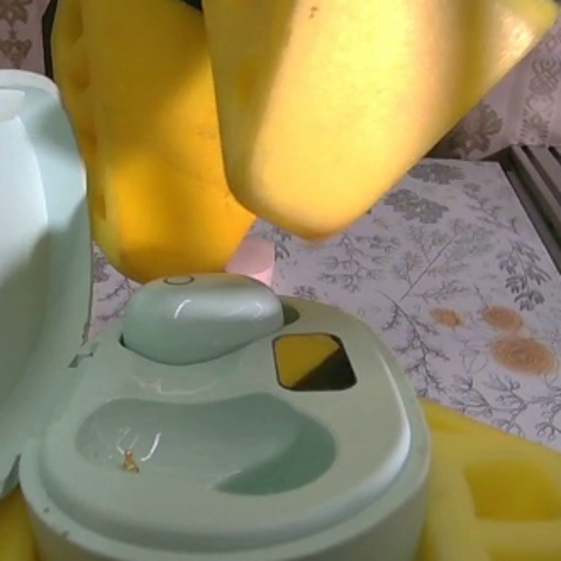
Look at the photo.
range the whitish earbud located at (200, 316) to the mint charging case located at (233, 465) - 22mm
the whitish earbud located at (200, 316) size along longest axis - 20mm
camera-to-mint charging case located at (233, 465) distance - 62mm
